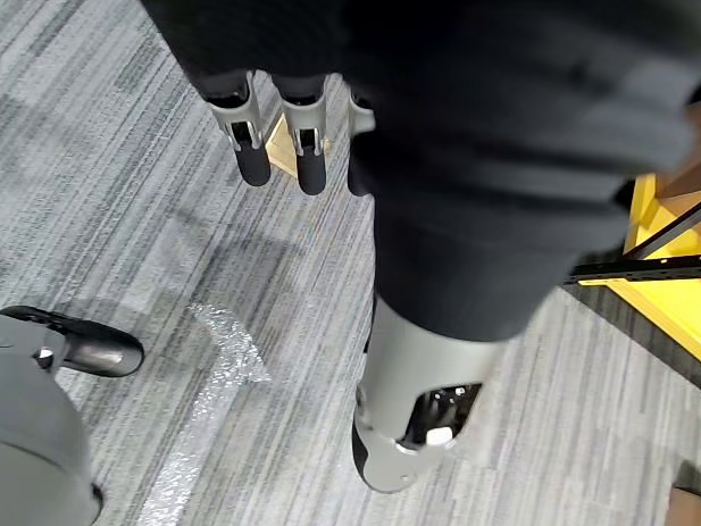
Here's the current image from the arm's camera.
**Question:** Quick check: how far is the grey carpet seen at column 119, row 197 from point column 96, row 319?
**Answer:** ~20.1 cm

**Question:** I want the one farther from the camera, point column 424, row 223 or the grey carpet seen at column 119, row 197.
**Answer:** the grey carpet seen at column 119, row 197

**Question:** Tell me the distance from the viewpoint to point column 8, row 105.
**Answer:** ~54.7 cm

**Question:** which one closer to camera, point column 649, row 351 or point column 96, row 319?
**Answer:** point column 96, row 319

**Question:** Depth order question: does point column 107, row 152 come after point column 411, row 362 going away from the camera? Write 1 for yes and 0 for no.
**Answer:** 1

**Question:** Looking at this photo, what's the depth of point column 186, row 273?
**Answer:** ~59.0 cm

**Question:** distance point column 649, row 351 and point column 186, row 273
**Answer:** ~126.3 cm

